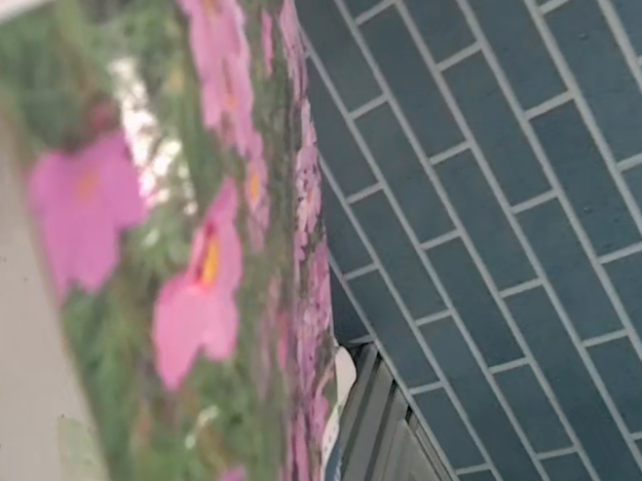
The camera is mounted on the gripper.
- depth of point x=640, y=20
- 47.3cm.
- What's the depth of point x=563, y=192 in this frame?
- 54.2cm.
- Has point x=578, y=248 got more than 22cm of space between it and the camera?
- Yes.
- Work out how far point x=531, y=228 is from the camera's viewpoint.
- 56.3cm.
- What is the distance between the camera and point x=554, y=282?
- 57.9cm.
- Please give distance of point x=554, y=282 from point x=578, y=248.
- 3.6cm.
